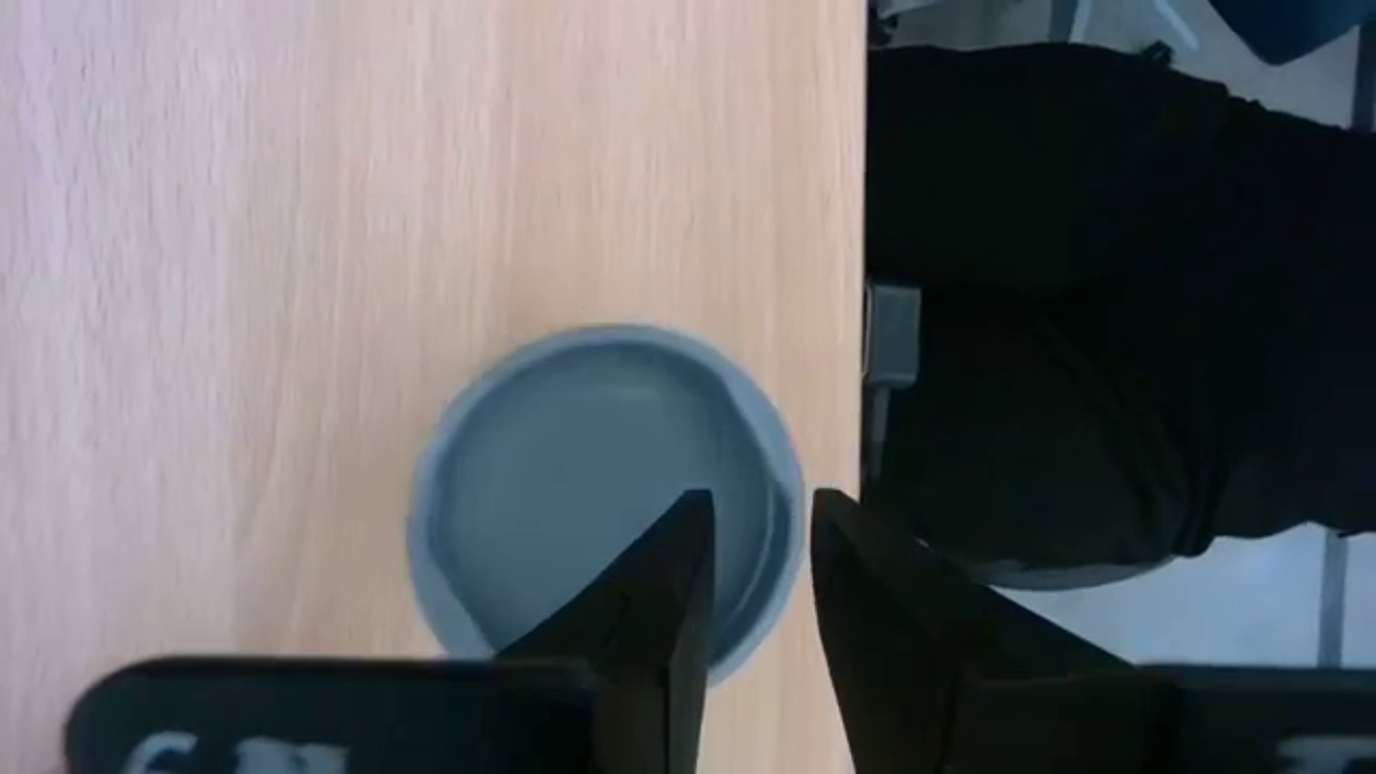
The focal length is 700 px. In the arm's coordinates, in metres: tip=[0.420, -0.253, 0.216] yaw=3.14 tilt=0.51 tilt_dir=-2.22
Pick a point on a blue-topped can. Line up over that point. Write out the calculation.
Blue-topped can: pixel (581, 476)
Where the gripper would land: (722, 505)
Gap right in the picture ≈ -0.024 m
Gap up in the picture ≈ 0.005 m
Picture right, in the arm's axes = (cos(yaw), sin(yaw)) = (cos(3.14), sin(3.14)) = (-1.000, 0.002)
Picture up, in the arm's axes = (-sin(yaw), cos(yaw)) = (-0.002, -1.000)
Move = gap right * picture right + gap up * picture up = -0.024 * (-1.000, 0.002) + 0.005 * (-0.002, -1.000) = (0.024, -0.005) m
Goal = tip + move = (0.420, -0.253) + (0.024, -0.005) = (0.444, -0.258) m
Distance to move = sqrt(0.024^2 + (-0.005)^2) = 0.025 m
Lined up before moving (within 0.02 m)? 0.025 >= 0.02, so no
